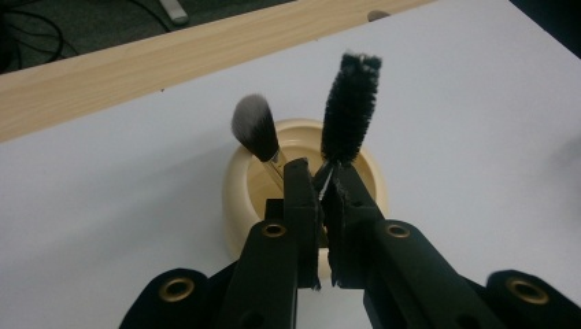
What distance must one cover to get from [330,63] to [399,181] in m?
0.165

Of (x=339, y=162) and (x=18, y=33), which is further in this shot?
(x=18, y=33)

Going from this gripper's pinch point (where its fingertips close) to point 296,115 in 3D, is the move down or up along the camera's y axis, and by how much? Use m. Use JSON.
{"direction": "up", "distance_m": 0.060}

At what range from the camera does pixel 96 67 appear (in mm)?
327

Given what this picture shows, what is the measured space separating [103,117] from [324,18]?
0.322 metres

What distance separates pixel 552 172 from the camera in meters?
0.351

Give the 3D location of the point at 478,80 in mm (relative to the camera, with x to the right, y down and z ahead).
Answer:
(255, -115, 400)

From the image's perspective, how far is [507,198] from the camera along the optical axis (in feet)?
1.057

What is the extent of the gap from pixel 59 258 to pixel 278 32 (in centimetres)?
34.8

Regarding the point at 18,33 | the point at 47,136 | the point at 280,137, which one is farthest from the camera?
the point at 18,33

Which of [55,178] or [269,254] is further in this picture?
[55,178]

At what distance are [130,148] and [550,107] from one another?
521 millimetres

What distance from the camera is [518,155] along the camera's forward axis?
352mm

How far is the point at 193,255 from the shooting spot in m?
0.238

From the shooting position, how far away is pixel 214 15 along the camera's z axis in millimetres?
1319

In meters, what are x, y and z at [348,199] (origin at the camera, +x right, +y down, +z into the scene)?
(0.017, 0.010, 0.087)

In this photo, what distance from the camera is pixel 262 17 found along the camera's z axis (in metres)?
0.413

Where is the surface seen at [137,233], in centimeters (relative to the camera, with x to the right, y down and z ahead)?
(-12.3, 5.5, 23.8)

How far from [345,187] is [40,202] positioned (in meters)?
0.260

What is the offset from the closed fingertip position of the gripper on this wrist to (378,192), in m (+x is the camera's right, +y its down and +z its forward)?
(0.044, 0.009, 0.066)

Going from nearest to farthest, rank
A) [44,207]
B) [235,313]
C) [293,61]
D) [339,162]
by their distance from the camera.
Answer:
[235,313] → [339,162] → [44,207] → [293,61]

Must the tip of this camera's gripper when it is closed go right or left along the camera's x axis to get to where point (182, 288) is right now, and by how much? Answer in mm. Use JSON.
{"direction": "left", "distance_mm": 31}

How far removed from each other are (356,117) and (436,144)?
0.290m

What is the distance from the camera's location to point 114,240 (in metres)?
0.233

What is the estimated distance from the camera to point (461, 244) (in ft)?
0.942

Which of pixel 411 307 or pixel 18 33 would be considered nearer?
pixel 411 307

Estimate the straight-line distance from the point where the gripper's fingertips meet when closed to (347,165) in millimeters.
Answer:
15
